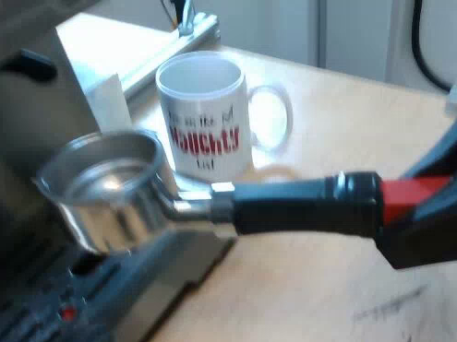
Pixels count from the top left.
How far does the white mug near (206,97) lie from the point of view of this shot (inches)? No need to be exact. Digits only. 19
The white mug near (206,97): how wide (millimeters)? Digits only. 117
